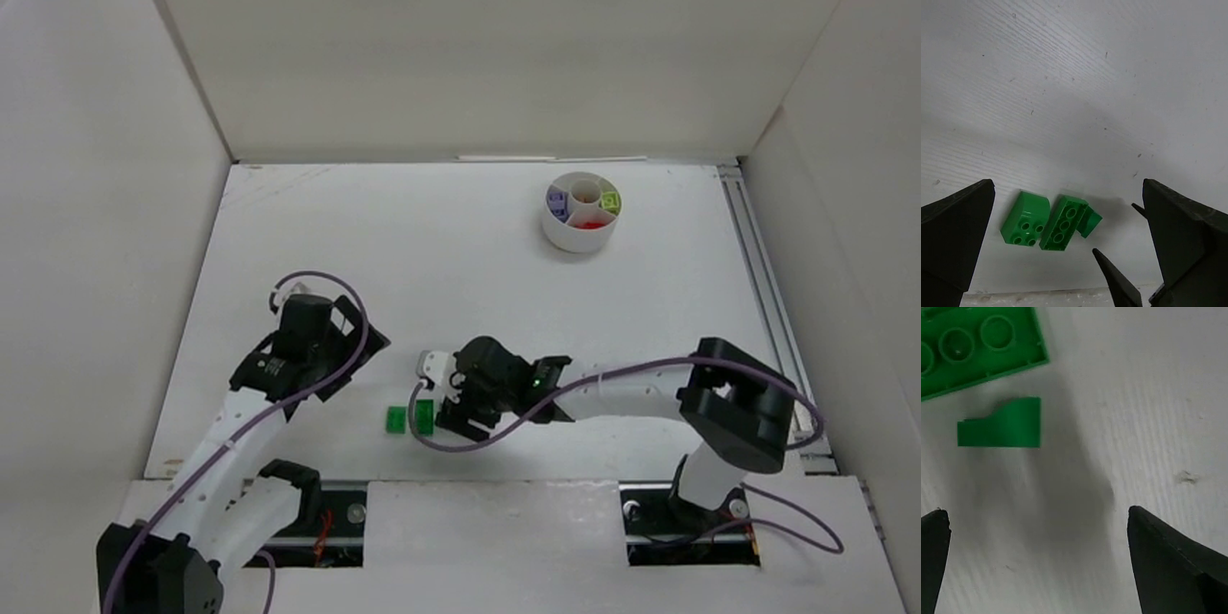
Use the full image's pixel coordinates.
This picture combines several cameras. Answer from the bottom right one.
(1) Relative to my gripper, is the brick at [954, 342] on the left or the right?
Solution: Left
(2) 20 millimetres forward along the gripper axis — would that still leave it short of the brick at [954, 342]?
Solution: Yes
